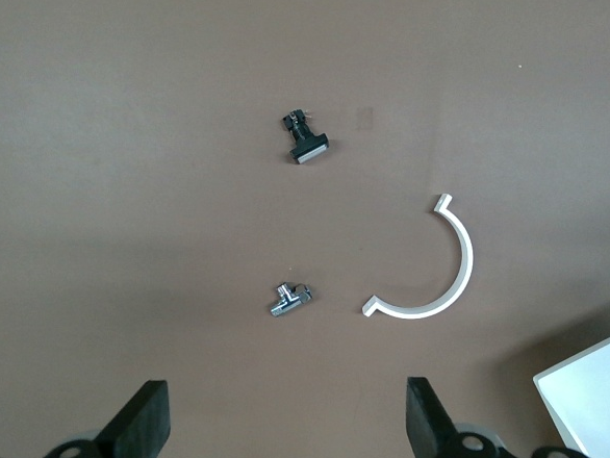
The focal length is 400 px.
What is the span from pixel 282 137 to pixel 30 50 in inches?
13.65

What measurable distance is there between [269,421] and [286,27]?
538 millimetres

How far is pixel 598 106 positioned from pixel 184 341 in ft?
2.105

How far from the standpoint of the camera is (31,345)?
572 mm

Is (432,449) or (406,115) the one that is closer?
(432,449)

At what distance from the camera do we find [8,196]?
21.81 inches

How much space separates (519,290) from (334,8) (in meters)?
0.451

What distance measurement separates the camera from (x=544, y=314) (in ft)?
1.797

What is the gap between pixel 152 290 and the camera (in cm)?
56.0

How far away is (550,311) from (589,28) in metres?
0.377

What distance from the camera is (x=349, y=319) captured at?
555 mm

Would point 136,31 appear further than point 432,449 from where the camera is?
Yes

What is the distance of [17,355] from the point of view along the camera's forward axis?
22.60 inches

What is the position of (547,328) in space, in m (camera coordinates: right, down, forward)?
(0.339, 0.139, 0.549)

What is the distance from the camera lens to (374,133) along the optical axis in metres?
0.531

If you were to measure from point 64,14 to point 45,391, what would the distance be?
1.693ft

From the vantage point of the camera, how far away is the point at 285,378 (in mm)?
566

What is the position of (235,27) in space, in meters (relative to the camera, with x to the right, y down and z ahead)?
(-0.089, -0.260, 0.524)

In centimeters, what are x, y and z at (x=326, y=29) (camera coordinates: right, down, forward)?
(2.8, -25.7, 52.1)

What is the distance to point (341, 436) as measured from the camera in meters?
0.572
